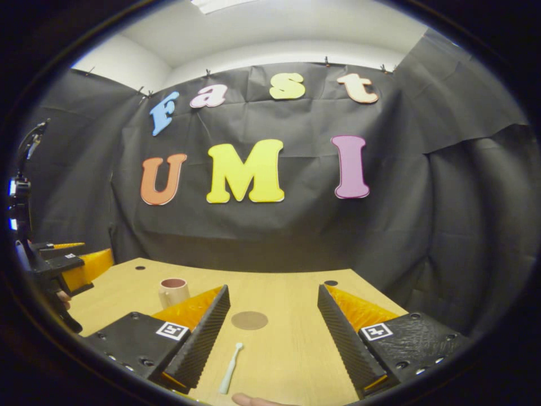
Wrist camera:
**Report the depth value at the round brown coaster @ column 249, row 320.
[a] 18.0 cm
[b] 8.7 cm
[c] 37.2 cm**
c

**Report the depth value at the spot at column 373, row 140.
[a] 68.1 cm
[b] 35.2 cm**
a

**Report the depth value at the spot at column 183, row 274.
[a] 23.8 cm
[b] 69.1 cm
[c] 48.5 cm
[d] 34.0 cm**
b

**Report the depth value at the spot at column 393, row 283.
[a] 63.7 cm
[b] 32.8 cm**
a

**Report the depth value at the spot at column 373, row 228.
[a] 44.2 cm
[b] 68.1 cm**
b

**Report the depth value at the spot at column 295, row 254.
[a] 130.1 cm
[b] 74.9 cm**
b

